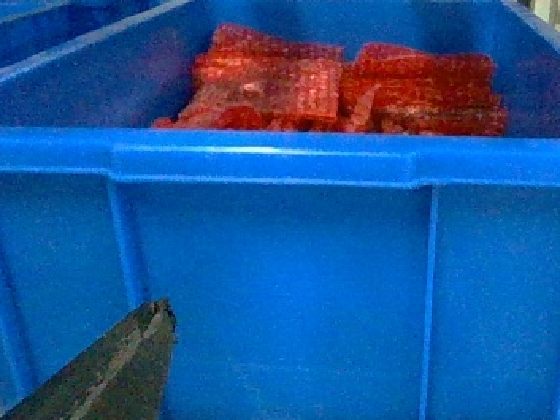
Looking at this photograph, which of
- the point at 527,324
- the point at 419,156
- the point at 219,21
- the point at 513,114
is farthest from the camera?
the point at 219,21

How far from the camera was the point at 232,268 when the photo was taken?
11.34 inches

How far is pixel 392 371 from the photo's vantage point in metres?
0.304

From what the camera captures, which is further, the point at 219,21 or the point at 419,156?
the point at 219,21

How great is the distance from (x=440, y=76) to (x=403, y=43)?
0.110m

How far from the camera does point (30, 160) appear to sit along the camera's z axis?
0.273 metres

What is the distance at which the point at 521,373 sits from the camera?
294 mm

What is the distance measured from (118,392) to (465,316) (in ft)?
0.728

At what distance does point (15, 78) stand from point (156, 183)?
147 millimetres

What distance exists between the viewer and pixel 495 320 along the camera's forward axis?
11.01 inches

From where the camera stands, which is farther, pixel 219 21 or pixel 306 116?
pixel 219 21

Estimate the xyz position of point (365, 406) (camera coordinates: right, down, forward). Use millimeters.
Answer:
(43, 97, 318)

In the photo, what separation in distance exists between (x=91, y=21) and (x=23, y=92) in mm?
411

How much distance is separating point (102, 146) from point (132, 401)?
7.43 inches

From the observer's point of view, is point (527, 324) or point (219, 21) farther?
point (219, 21)

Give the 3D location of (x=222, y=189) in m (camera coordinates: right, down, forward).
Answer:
(-0.023, -0.009, 0.268)

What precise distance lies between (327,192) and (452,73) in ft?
1.286

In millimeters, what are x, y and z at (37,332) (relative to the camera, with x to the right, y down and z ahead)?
(-116, 59, 331)

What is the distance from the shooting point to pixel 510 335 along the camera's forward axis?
0.282 m

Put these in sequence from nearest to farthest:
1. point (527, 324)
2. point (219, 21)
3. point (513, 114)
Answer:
1. point (527, 324)
2. point (513, 114)
3. point (219, 21)

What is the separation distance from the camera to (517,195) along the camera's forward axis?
248mm

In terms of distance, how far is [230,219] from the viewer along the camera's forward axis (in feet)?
0.903

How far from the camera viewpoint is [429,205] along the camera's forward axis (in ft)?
0.838
